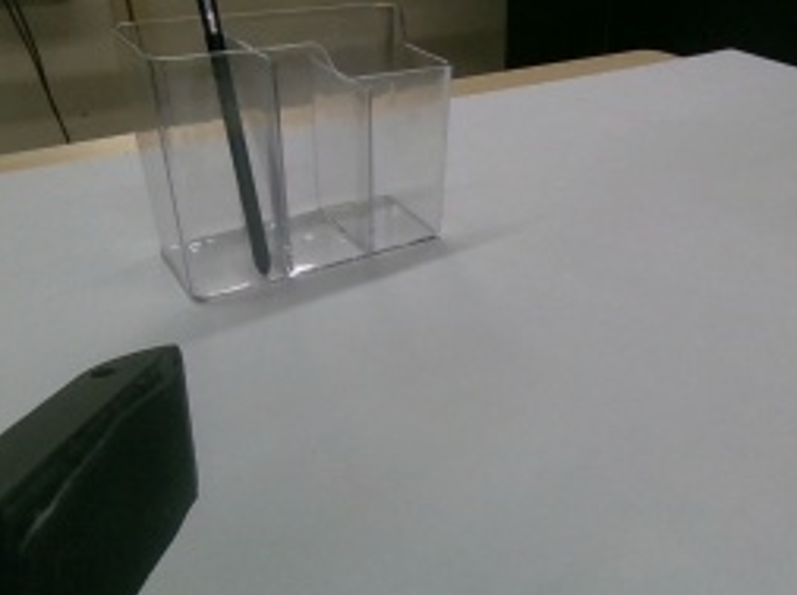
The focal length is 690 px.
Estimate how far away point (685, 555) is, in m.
0.198
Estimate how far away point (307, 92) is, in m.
0.265
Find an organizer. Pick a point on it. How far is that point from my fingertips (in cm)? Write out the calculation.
Where the fingertips would meet: at (494, 372), depth ≈ 11.4 cm
Organizer: at (338, 92), depth ≈ 27.3 cm
Ahead = object depth - fingertip depth = 27.3 - 11.4 = 15.9 cm
Right of the fingertips ≈ -4.9 cm
Down from the fingertips ≈ -10.1 cm
Distance = √(ahead² + right² + down²) = √(15.9² + (-4.9)² + (-10.1)²) = 19.5 cm
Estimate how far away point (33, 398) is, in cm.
24.0
